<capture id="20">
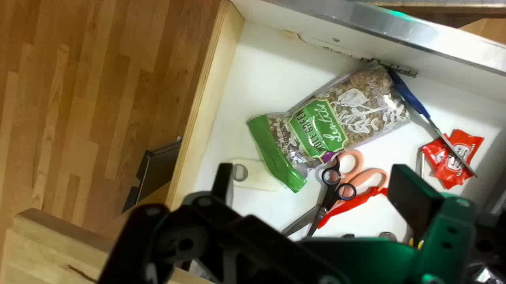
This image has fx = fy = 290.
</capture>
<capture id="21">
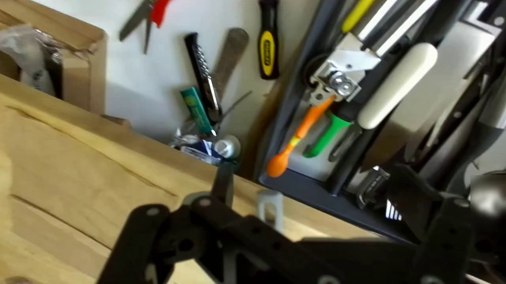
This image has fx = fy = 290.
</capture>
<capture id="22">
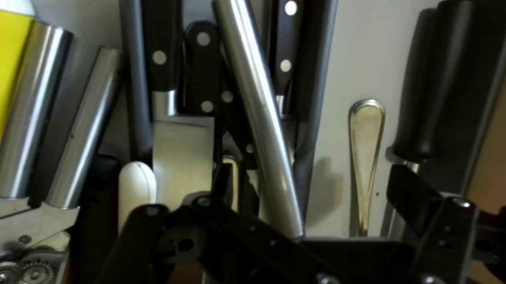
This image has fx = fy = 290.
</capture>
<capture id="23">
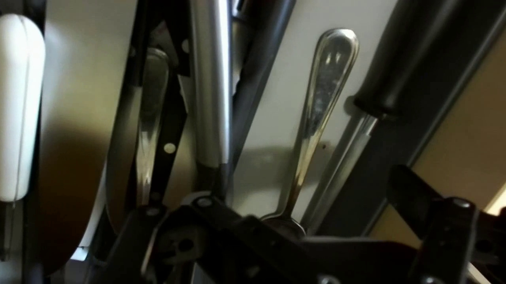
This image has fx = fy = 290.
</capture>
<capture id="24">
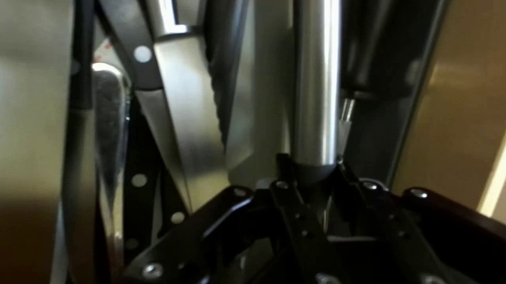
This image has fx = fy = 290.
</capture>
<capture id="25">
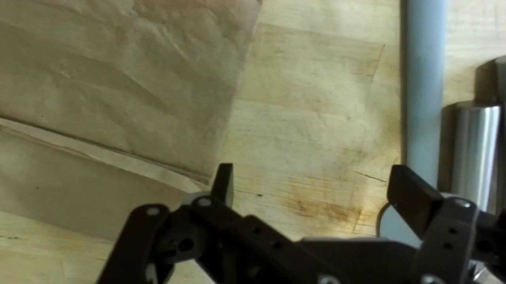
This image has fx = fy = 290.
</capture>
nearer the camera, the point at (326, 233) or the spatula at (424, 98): The spatula at (424, 98).
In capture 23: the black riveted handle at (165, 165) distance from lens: 19.4cm.
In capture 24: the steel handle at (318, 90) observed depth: 13.8cm.
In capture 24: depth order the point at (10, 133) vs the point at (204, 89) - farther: The point at (204, 89).
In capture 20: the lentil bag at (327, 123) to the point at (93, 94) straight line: 132.2cm.
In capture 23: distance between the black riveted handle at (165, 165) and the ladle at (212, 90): 7.0cm.
